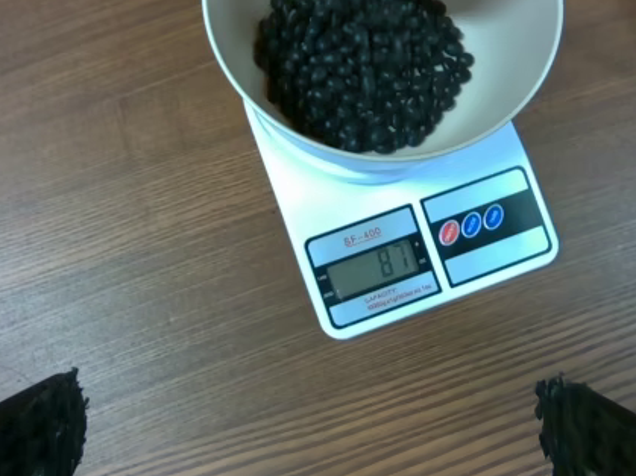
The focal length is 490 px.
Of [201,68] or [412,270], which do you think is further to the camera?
[201,68]

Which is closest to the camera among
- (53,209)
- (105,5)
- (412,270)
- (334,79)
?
(334,79)

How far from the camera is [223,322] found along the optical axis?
302 millimetres

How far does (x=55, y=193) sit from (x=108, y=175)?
0.035 metres

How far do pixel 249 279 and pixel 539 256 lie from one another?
0.578ft

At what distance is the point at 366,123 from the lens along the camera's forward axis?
27.3 cm

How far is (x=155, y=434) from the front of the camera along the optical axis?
292 mm

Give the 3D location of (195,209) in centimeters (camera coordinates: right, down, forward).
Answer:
(-7.7, -1.8, 31.2)

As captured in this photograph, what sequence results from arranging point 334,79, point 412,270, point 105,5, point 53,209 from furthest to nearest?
point 105,5, point 53,209, point 412,270, point 334,79

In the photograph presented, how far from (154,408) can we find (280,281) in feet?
0.346

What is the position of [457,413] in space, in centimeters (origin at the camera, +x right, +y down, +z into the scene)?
(8.4, 10.5, 29.5)

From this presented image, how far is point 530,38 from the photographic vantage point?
23.8cm

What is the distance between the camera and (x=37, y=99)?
0.324 metres

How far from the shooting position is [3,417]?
0.245 feet

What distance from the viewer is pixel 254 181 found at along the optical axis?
316 mm

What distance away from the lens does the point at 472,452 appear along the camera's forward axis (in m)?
0.292

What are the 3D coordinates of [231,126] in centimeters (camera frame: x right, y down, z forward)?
(-5.6, -7.3, 32.1)

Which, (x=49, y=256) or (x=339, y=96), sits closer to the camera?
(x=339, y=96)

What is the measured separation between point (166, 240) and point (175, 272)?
0.069 ft

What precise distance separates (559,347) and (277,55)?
0.800 feet

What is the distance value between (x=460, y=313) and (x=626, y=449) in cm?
23.4

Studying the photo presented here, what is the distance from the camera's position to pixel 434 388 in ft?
0.975

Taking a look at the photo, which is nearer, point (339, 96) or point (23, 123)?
point (339, 96)
